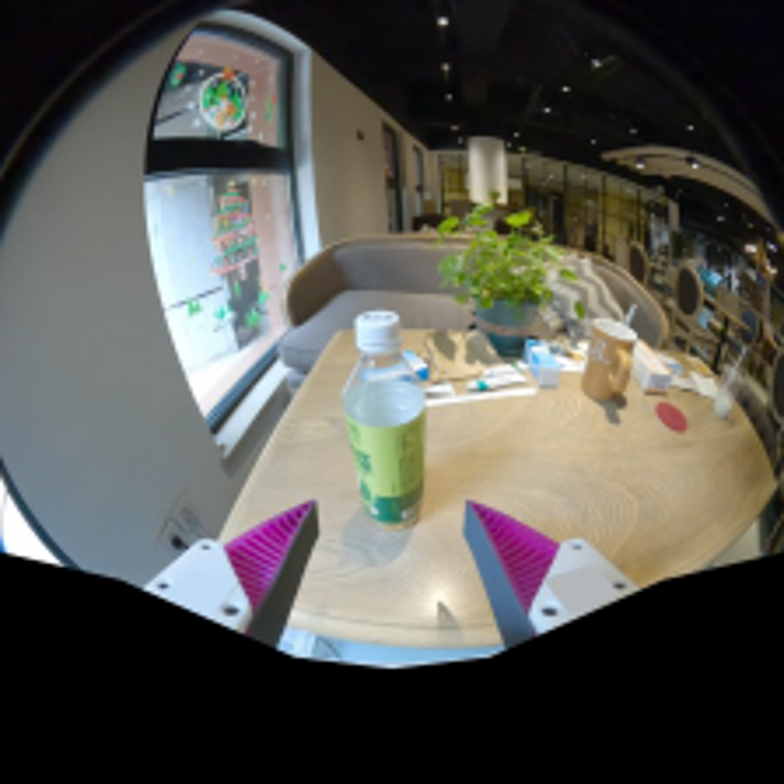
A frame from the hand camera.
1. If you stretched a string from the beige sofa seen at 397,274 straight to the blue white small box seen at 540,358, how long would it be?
1.180 m
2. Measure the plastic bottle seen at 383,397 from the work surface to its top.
0.212 m
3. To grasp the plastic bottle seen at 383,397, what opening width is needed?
0.056 m
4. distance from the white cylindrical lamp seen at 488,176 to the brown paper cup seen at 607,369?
5.161 m
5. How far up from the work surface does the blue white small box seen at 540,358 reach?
0.041 m
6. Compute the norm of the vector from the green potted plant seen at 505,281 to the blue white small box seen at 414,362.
0.222 m
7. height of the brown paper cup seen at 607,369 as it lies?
0.124 m
